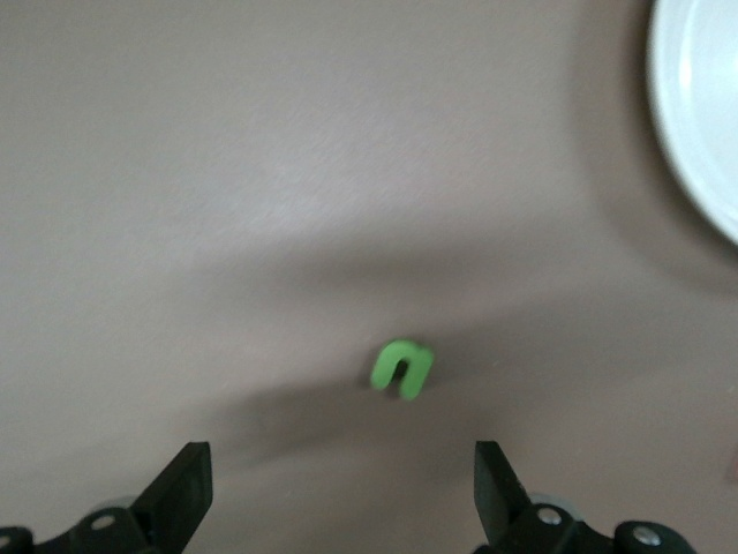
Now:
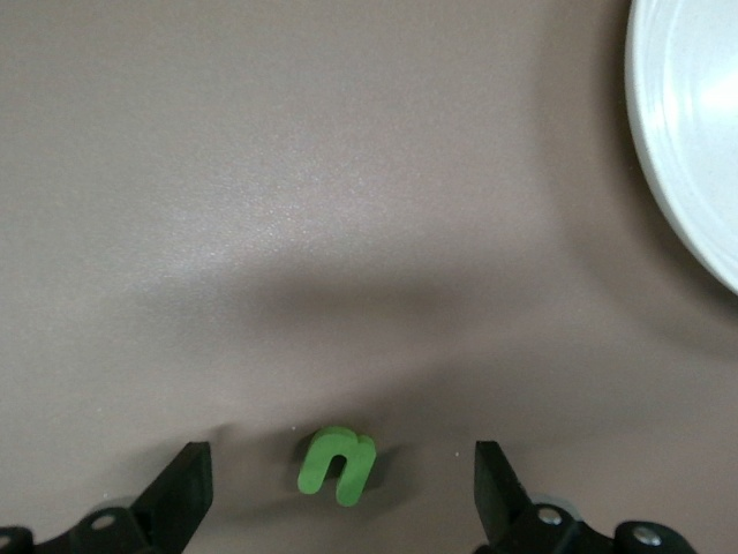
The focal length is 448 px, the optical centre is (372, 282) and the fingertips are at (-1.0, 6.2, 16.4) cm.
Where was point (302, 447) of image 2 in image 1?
[373, 354]
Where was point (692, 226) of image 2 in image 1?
[700, 186]
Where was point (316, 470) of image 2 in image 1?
[385, 369]
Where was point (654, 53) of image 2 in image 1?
[671, 47]
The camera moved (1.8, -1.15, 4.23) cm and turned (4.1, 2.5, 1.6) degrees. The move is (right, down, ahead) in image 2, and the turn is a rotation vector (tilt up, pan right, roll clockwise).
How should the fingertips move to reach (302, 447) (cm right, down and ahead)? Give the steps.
In image 1: (373, 354)
Lens distortion: small
With the camera's turn undone = (373, 354) rotated by (-4.1, -2.5, -1.6) degrees = (356, 388)
Parallax in y = 388 − 447 = -59 px
Pixels from centre = 388 − 282 = 106 px
Depth = (focal length × move down − pixels from centre × move ahead) ÷ parallax = (448 × (-1.15) − 106 × 4.23) ÷ (-59) = (-515.2 − 448.38) ÷ (-59) = -963.58 ÷ (-59) = 16.3 cm
Right of the camera = (x − centre x) × depth ÷ focal length = (302 − 372) × 16.3 ÷ 448 = -2.5 cm
Down from the camera = (y − centre y) × depth ÷ focal length = (447 − 282) × 16.3 ÷ 448 = 6.0 cm
Offset = (right, down, depth) − fingertips = (-2.5, 6.0, 16.3) − (-1.0, 6.2, 16.4) = (-1.5, -0.2, -0.1) cm
If I closed now, would that point be between the fingertips? yes
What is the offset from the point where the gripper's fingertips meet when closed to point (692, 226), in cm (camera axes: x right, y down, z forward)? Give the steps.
In image 1: (700, 186)
Lens distortion: small
With the camera's turn undone = (700, 186) rotated by (-4.1, -2.5, -1.6) degrees = (665, 213)
Parallax in x = 665 − 692 = -27 px
Pixels from centre = 665 − 372 = 293 px
Depth = (focal length × move right − pixels from centre × move ahead) ÷ parallax = (448 × 1.8 − 293 × 4.23) ÷ (-27) = (806.4 − 1239.39) ÷ (-27) = -432.99 ÷ (-27) = 16.0 cm
Right of the camera = (x − centre x) × depth ÷ focal length = (692 − 372) × 16.0 ÷ 448 = 11.4 cm
Down from the camera = (y − centre y) × depth ÷ focal length = (226 − 282) × 16.0 ÷ 448 = -2.0 cm
Offset = (right, down, depth) − fingertips = (11.4, -2.0, 16.0) − (-1.0, 6.2, 16.4) = (12.4, -8.2, -0.4) cm
If I closed now, would that point be between the fingertips? no
